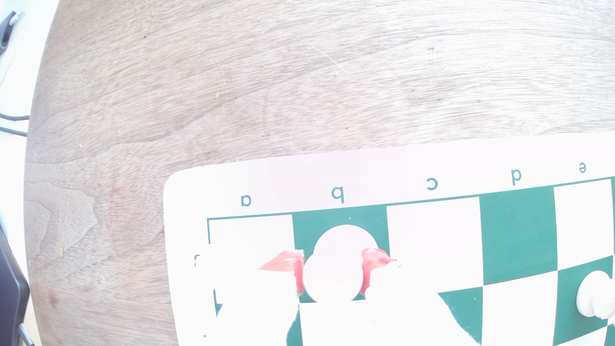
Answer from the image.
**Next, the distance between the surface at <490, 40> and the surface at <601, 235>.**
Close to 10.5 cm.

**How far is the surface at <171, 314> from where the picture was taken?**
Depth: 16.2 cm.

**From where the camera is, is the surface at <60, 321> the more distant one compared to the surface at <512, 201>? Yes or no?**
Yes

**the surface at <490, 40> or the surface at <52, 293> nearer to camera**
It's the surface at <490, 40>.

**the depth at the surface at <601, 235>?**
It's 13.5 cm away.

